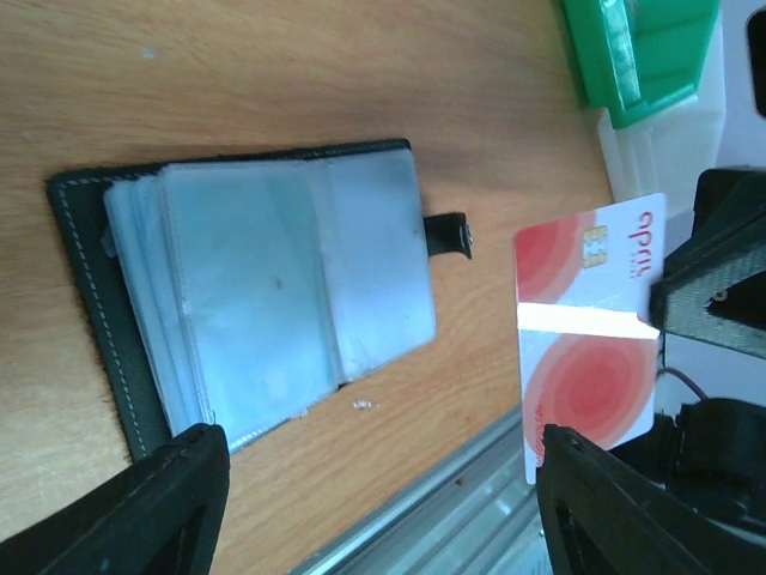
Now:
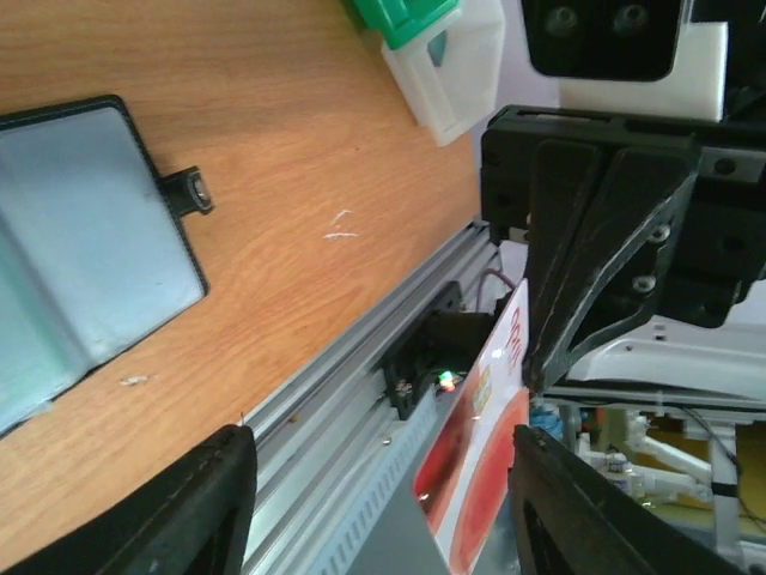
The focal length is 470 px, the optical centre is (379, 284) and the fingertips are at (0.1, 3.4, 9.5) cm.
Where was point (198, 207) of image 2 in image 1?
[459, 250]
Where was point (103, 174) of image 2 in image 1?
[390, 206]
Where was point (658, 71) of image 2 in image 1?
out of view
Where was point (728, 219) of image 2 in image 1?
out of view
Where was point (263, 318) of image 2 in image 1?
[465, 370]
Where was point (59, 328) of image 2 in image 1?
[331, 340]
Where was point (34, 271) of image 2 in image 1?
[325, 284]
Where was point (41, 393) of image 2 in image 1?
[309, 397]
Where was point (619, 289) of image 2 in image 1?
out of view
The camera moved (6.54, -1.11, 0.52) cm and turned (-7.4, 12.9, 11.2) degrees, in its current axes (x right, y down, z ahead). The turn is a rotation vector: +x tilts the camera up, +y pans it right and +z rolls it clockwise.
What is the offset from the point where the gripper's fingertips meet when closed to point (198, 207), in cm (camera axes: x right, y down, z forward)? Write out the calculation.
Match in image 1: (459, 250)
Lens distortion: small
Without the rotation = (459, 250) rotated by (7.4, -12.9, -11.2) degrees = (339, 184)
Shift in x = 339 - 198 = 141 px
Pixels from centre = 339 - 379 = -40 px
Depth = (focal length * move right - pixels from centre * move ahead) / shift = (470 * 6.54 - (-40) * 0.52) / 141 = (3073.8 - (-20.8)) / 141 = 3094.6 / 141 = 21.9 cm
Right of the camera = (x - centre x) * depth / focal length = (198 - 379) * 21.9 / 470 = -8.4 cm
Down from the camera = (y - centre y) * depth / focal length = (207 - 284) * 21.9 / 470 = -3.6 cm
Offset = (right, down, depth) - fingertips = (-8.4, -3.6, 21.9) - (0.1, 3.4, 9.5) = (-8.5, -7.0, 12.4) cm
Is that point where the fingertips would close? no
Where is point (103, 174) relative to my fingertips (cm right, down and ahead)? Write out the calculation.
Match in image 1: (390, 206)
Lens distortion: small
Without the rotation = (390, 206) rotated by (7.4, -12.9, -11.2) degrees = (259, 149)
Shift in x = 259 - 103 = 156 px
Pixels from centre = 259 - 379 = -120 px
Depth = (focal length * move right - pixels from centre * move ahead) / shift = (470 * 6.54 - (-120) * 0.52) / 156 = (3073.8 - (-62.4)) / 156 = 3136.2 / 156 = 20.1 cm
Right of the camera = (x - centre x) * depth / focal length = (103 - 379) * 20.1 / 470 = -11.8 cm
Down from the camera = (y - centre y) * depth / focal length = (174 - 284) * 20.1 / 470 = -4.7 cm
Offset = (right, down, depth) - fingertips = (-11.8, -4.7, 20.1) - (0.1, 3.4, 9.5) = (-11.9, -8.1, 10.6) cm
Is that point where the fingertips would close? no
